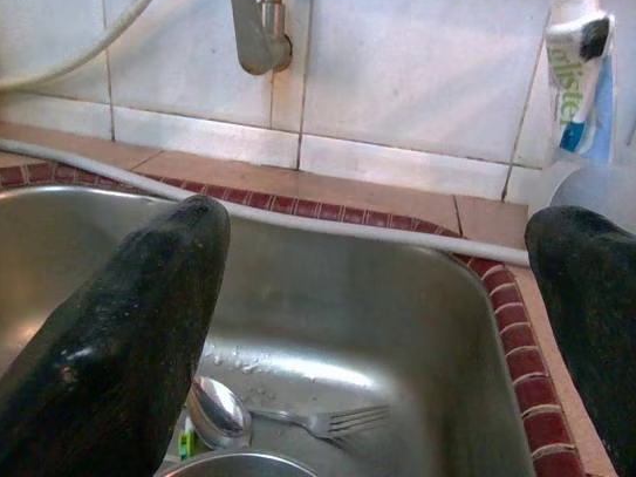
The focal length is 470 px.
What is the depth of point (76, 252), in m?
0.40
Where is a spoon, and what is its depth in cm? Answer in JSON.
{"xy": [220, 417], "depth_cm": 35.9}
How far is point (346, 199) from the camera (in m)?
0.40
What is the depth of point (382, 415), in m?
0.37
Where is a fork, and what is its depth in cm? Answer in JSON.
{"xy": [340, 423], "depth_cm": 36.6}
